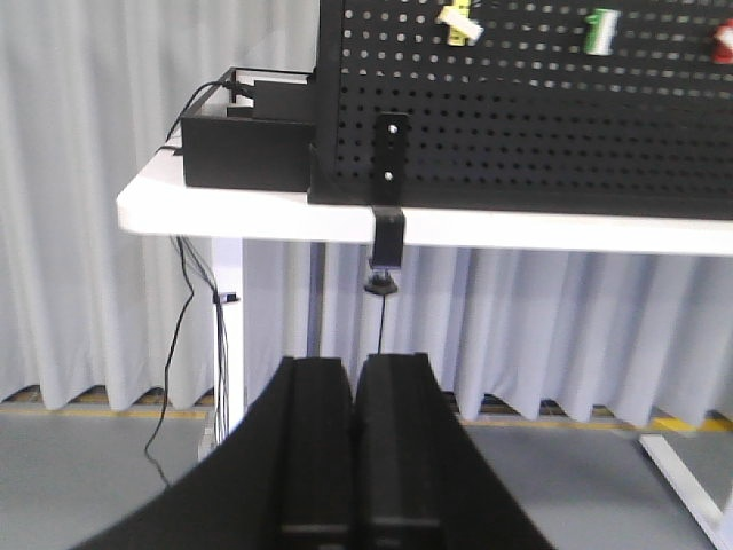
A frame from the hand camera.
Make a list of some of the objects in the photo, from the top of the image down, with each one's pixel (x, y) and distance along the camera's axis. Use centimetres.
green and white tube: [603, 22], 49.0 cm
red object: [722, 53], 51.8 cm
gray curtain: [89, 89], 117.6 cm
black perforated panel: [518, 117], 53.5 cm
black metal bracket: [391, 128], 53.2 cm
black box: [263, 146], 56.5 cm
black metal bracket: [389, 221], 53.5 cm
gray curtain: [632, 335], 150.4 cm
yellow object: [134, 413], 148.6 cm
yellow object: [657, 424], 162.2 cm

